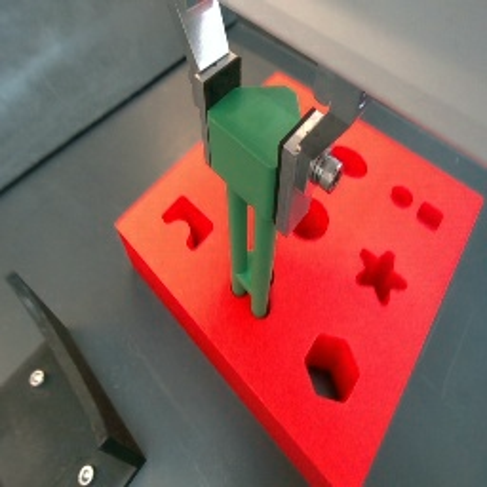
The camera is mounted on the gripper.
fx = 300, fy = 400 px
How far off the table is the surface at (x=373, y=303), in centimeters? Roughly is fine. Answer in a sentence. It's 5 centimetres up.
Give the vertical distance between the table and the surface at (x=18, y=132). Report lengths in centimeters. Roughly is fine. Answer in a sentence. It's 3 centimetres up.
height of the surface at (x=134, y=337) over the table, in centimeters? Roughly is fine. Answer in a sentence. It's 0 centimetres up.
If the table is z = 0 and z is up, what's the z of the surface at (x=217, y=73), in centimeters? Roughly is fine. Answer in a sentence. It's 18 centimetres up.
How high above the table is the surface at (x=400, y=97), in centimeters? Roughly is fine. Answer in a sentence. Its height is 20 centimetres.
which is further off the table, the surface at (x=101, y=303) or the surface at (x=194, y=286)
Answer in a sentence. It's the surface at (x=194, y=286).
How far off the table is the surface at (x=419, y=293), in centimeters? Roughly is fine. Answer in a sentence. Its height is 5 centimetres.
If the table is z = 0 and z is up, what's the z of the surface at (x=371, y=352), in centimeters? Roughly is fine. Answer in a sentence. Its height is 5 centimetres.
